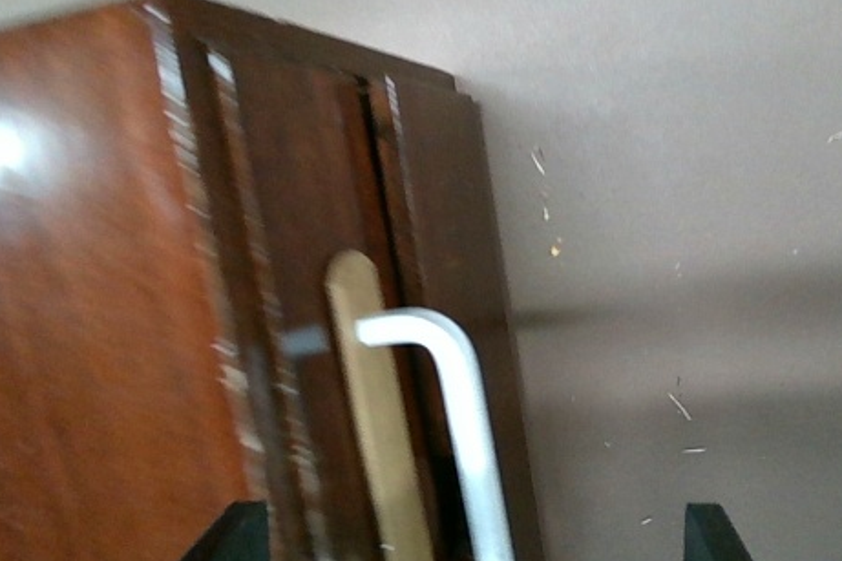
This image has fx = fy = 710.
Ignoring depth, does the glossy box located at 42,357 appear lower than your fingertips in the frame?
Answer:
Nope.
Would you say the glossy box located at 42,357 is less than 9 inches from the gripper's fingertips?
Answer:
Yep.
